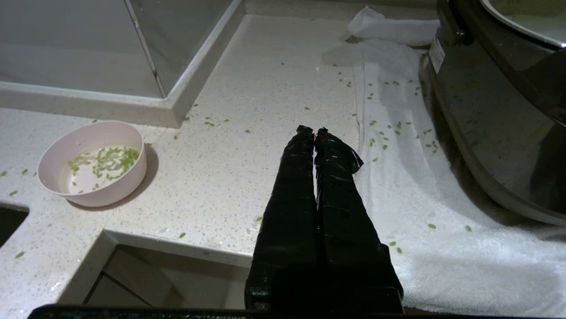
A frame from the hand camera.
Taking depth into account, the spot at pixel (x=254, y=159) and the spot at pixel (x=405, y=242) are 0.219 metres apart.
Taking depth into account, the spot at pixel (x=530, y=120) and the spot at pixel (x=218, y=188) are 0.335 metres apart.
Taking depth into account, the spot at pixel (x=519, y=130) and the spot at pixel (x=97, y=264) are 0.469 metres apart.
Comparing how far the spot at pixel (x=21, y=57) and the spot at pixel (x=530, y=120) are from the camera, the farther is the spot at pixel (x=21, y=57).
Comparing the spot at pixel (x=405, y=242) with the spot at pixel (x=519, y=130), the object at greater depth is the spot at pixel (x=405, y=242).
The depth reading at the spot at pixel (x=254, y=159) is 0.405 metres.
